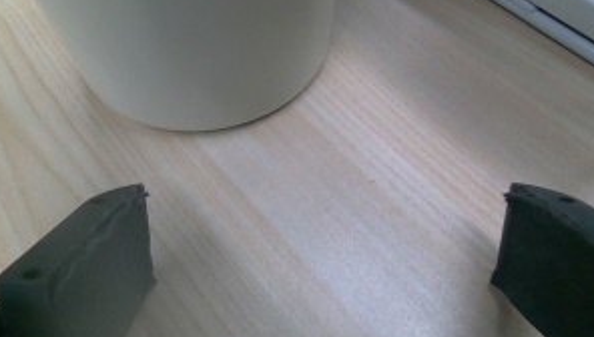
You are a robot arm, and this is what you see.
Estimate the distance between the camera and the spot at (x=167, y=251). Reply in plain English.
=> Somewhere near 104 millimetres.
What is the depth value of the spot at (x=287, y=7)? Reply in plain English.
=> The camera is 96 millimetres from the spot at (x=287, y=7).
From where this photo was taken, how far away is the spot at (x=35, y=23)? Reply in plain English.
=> The spot at (x=35, y=23) sits about 142 millimetres away.
